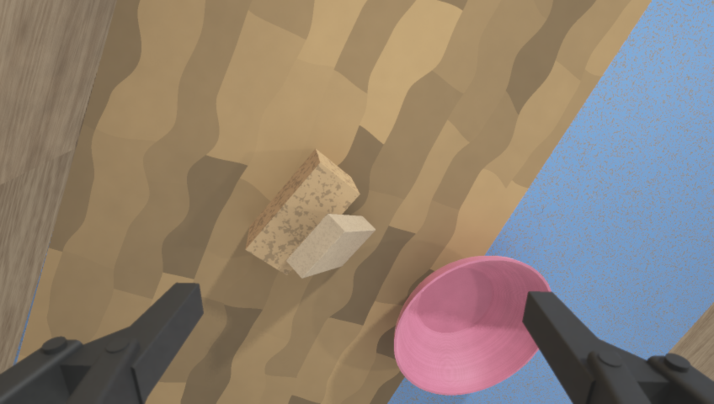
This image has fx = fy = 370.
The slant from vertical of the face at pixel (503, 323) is 45 degrees.
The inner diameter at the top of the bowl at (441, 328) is 14.8 cm.
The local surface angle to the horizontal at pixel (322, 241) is 38 degrees.
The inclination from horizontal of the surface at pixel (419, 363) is 53 degrees.
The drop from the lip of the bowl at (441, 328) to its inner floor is 4.4 cm.
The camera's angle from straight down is 25 degrees.
